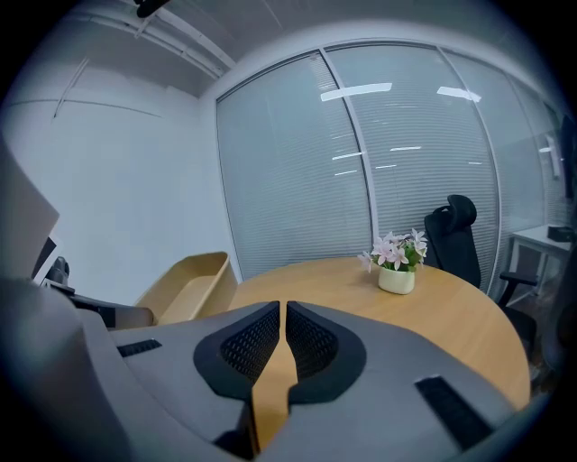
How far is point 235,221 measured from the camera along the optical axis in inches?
41.81

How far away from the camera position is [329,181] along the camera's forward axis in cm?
77.5

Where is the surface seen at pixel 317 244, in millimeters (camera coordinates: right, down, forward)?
(180, 93, 848)

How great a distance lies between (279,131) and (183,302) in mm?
1056

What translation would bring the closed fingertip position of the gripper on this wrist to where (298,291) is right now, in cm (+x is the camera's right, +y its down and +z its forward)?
(4.7, 20.5, 43.5)

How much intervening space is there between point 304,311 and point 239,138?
1264 mm

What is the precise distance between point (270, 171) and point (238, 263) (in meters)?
0.772

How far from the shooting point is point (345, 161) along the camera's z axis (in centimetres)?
72.3

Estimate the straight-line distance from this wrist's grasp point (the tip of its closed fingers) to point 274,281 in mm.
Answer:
618

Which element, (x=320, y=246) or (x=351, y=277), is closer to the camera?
(x=351, y=277)

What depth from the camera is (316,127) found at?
2.447 feet

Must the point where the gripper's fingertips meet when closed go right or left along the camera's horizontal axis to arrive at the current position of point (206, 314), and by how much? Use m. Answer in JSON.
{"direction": "left", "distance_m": 0.067}

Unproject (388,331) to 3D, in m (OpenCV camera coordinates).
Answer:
(0.053, 0.054, 0.053)

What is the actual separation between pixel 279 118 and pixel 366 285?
3.758ft

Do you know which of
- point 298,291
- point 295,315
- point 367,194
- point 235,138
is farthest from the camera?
point 235,138

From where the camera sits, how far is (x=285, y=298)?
0.512 m

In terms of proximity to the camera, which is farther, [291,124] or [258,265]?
[258,265]

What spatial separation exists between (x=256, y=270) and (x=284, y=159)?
33.33 inches

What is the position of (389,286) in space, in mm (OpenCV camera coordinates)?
(347, 195, 392)

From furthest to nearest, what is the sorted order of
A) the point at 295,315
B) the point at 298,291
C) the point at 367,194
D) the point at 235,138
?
1. the point at 235,138
2. the point at 367,194
3. the point at 298,291
4. the point at 295,315

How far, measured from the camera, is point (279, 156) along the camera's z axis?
0.862 m

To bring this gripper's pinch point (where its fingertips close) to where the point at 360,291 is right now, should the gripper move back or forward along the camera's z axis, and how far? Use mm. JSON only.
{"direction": "forward", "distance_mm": 347}

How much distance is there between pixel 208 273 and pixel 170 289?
2.47 inches

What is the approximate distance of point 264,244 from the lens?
98.7 centimetres

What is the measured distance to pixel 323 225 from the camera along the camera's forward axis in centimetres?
82.2

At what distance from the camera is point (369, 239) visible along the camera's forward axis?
0.733 m
